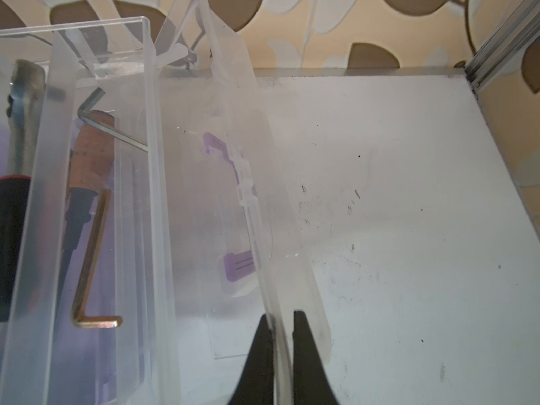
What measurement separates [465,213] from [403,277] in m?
0.124

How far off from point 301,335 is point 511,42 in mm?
525

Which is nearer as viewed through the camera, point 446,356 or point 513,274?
point 446,356

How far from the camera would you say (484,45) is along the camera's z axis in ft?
1.160

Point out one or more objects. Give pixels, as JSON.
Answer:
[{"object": "black-handled driver", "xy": [6, 245]}, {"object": "clear lid", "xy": [254, 224]}]

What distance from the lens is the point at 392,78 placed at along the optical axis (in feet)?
1.184

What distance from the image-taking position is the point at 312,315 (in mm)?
227

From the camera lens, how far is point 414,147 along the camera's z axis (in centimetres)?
31.7

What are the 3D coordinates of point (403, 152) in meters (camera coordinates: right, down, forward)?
(0.192, -0.068, 0.314)

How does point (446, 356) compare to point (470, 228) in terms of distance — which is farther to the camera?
point (470, 228)

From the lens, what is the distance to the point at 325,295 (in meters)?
0.252

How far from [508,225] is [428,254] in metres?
0.121

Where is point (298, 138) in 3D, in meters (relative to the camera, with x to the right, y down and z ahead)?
(0.042, -0.087, 0.322)

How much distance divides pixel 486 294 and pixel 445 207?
0.102 m

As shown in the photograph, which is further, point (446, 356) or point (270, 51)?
point (270, 51)

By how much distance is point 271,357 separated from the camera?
0.231 ft

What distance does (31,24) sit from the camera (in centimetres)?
32.8

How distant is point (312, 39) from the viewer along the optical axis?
1.142 ft
